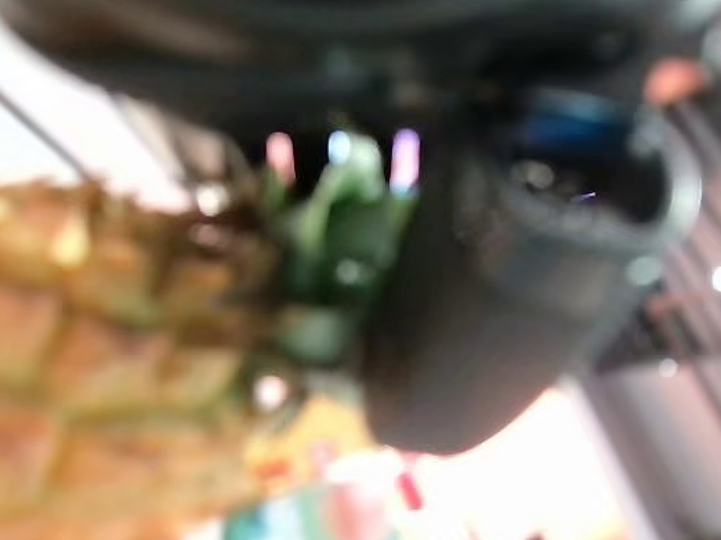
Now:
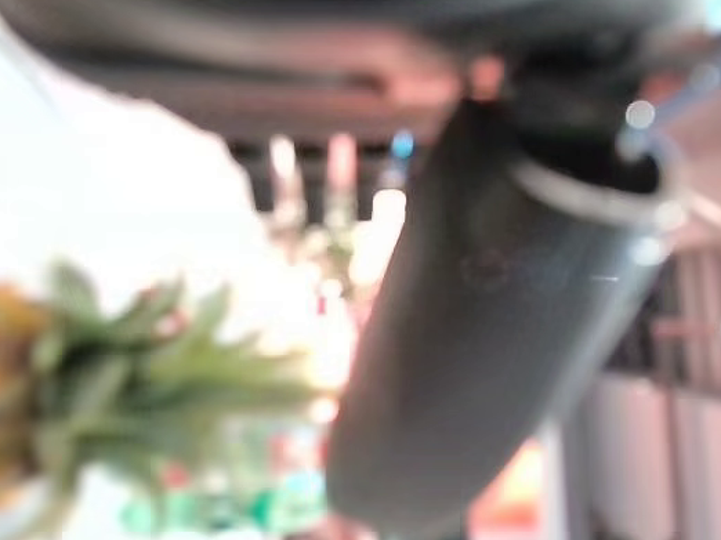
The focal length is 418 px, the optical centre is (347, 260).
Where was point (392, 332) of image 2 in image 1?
moved
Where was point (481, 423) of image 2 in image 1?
moved
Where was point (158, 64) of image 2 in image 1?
on the gripper
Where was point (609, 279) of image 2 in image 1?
moved
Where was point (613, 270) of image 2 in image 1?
moved
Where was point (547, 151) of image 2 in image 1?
on the gripper
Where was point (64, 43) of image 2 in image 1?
on the gripper
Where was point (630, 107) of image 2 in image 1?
on the gripper
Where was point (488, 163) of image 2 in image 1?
on the gripper
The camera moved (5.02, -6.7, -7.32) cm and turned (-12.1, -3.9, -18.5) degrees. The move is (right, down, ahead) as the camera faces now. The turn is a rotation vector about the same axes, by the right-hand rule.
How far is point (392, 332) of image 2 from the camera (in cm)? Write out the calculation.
Match in image 1: it moved, so can't triangulate
Depth by eye ≈ 7.5 cm
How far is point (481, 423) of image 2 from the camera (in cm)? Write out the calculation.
Match in image 1: it moved, so can't triangulate
Depth by eye ≈ 7.3 cm
